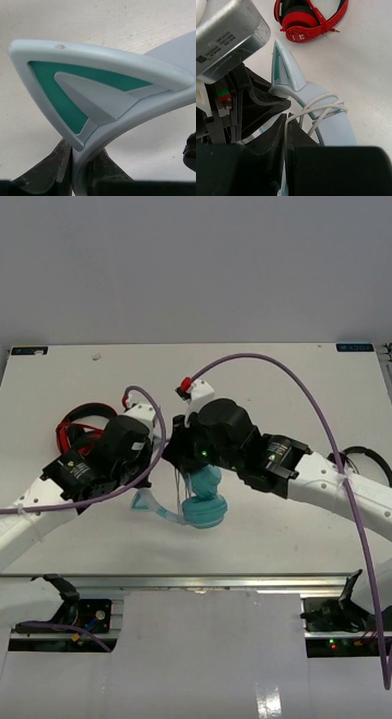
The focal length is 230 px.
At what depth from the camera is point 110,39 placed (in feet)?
1.058

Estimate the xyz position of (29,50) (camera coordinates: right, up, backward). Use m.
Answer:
(-0.018, 0.013, -0.062)

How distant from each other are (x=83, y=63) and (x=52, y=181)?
0.133 ft

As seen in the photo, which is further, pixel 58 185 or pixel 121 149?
pixel 121 149

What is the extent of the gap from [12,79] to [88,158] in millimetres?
249

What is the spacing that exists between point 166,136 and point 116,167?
0.256 meters

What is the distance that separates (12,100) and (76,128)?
0.251m

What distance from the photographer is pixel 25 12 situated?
1.028ft

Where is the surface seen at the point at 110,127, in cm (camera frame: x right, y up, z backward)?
(0.4, -1.1, -8.3)

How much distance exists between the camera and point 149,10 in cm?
32.6

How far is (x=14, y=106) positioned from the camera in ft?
1.029

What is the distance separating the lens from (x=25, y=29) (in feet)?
1.029

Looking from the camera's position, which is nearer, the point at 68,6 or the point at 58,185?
the point at 58,185

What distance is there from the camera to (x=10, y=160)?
1.030 ft

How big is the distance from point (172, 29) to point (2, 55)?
23.8cm

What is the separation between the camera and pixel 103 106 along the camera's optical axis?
78 millimetres

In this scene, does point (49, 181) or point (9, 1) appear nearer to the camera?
point (49, 181)

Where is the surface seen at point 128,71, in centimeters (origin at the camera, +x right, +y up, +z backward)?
(0.9, 0.7, -6.5)

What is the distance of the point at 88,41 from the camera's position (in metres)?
0.320

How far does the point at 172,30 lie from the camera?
1.078ft

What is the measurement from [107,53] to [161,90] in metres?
0.021
